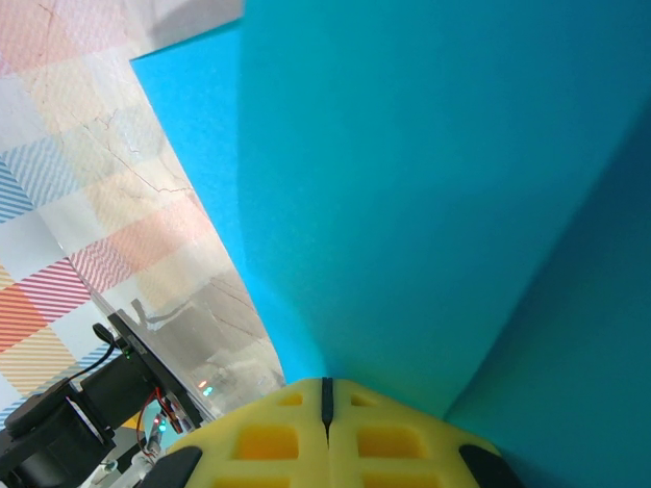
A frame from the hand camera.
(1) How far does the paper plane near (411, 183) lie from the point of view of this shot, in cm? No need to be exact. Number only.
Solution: 5
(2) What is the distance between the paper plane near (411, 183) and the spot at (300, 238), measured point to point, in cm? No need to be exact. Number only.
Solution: 3
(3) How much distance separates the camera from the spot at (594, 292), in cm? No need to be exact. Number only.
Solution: 4
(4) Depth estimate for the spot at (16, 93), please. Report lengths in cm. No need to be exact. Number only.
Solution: 20
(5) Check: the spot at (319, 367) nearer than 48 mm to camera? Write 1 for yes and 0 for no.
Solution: 0
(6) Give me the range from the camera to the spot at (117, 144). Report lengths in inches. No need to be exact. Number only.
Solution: 5
